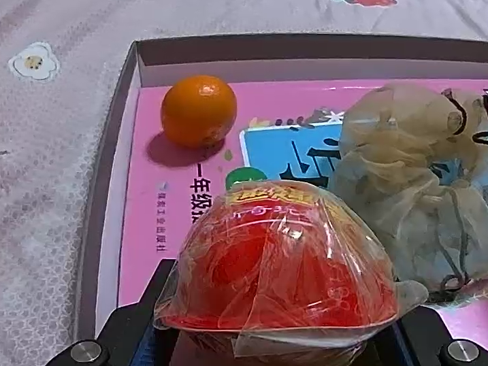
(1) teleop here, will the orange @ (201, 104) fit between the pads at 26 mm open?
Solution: no
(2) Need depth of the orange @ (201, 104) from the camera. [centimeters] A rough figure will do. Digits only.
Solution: 19
